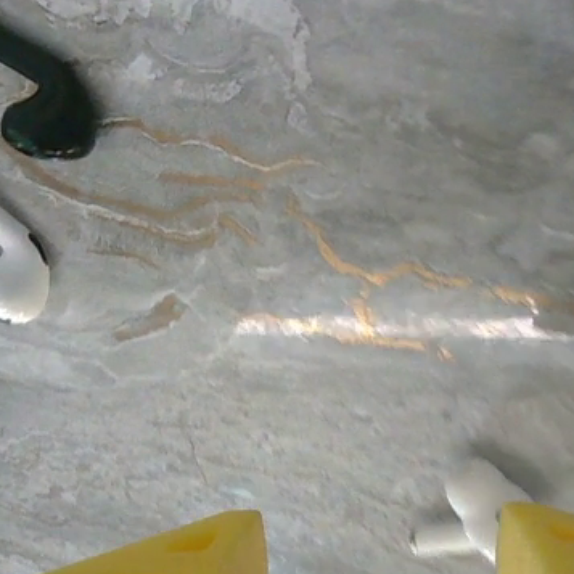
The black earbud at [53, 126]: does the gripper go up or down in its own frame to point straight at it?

up

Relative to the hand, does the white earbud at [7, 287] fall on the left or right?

left

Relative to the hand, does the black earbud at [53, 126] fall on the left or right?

left

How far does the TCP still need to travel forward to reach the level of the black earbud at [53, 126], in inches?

1.9

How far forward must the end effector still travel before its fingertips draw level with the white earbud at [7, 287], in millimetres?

54

